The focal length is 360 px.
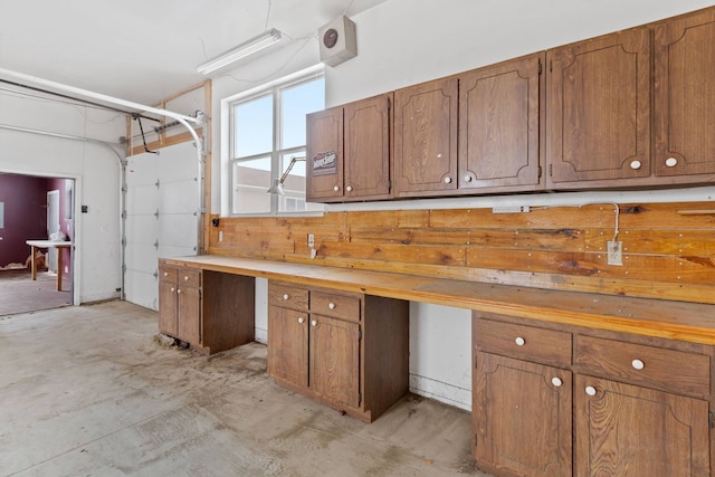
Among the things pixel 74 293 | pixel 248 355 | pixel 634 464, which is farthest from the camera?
pixel 74 293

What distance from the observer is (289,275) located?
254cm

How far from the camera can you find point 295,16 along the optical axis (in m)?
2.99

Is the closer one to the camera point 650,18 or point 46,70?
point 650,18

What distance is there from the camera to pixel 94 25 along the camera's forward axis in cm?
318

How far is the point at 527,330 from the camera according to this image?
1625mm

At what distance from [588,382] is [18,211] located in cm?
1126

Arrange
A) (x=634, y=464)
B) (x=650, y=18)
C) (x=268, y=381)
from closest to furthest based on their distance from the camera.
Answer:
(x=634, y=464), (x=650, y=18), (x=268, y=381)

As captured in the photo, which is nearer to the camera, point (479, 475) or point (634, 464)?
point (634, 464)

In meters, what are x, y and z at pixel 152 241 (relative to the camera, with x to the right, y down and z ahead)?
(-2.91, 0.05, 5.11)

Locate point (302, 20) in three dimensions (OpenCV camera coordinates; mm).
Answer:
(-468, -1845, 3051)

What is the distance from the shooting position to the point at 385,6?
8.98 ft

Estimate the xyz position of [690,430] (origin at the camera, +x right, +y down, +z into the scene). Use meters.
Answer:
(1.21, 0.70, 1.30)

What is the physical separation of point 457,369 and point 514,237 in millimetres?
992

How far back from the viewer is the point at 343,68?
118 inches

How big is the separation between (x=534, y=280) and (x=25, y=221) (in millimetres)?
10948

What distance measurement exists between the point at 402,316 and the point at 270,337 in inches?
39.9

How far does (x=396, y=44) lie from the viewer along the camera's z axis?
269cm

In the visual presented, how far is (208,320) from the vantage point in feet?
11.0

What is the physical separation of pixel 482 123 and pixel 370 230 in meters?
1.16

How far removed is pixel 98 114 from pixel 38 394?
4.33 meters

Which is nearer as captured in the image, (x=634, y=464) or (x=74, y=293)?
(x=634, y=464)

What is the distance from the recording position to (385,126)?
7.88 ft
